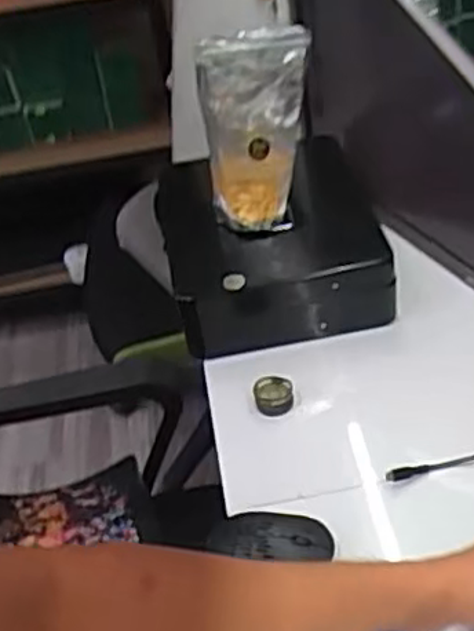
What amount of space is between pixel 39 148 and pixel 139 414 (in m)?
0.590

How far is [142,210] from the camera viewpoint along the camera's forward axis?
1.527 m

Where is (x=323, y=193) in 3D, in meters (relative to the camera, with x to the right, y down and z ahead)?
(0.107, -0.149, 1.041)

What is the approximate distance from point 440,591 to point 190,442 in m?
1.203

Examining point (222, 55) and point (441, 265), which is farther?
point (441, 265)

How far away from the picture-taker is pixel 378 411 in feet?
3.006

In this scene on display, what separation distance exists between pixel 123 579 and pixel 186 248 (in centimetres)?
109.8

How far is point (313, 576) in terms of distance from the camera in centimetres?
49.0

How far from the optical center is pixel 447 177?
1.196m

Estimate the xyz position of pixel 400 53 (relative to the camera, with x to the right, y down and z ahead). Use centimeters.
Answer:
(18.8, -30.0, 97.2)

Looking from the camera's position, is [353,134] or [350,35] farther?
[353,134]

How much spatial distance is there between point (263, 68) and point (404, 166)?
42.2cm

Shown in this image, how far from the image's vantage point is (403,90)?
1.054 m

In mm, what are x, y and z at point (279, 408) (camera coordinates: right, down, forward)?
(43, 94, 844)

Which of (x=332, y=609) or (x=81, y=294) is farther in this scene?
(x=81, y=294)

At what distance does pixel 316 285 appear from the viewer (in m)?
0.877

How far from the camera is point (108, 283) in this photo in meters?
1.895

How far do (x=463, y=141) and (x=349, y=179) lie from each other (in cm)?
19.2

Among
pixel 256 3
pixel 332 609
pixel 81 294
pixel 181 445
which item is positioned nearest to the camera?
pixel 332 609

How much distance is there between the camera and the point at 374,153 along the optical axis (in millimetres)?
1217

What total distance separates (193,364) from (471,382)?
82.7cm

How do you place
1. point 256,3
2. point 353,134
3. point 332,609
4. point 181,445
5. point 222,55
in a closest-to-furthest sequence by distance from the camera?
point 332,609, point 222,55, point 256,3, point 353,134, point 181,445

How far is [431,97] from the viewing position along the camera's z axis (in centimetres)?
105.2
